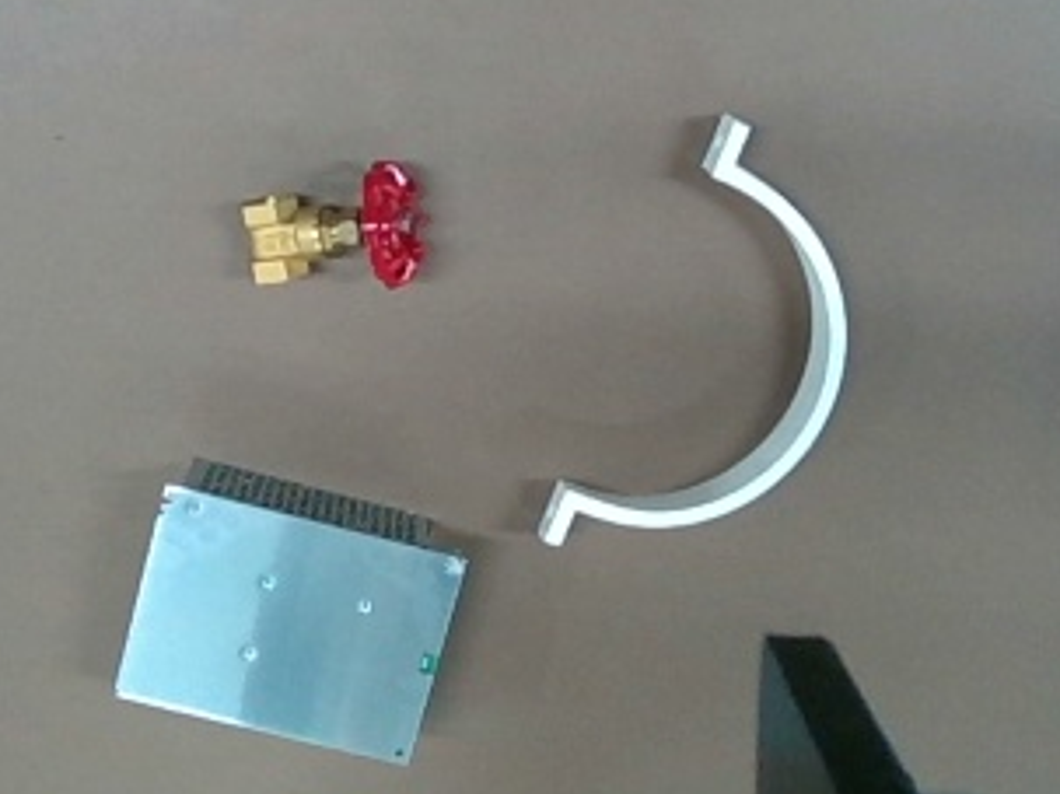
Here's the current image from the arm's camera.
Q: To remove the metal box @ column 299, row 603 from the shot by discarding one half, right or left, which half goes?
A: left
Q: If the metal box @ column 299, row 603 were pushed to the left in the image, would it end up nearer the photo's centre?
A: no
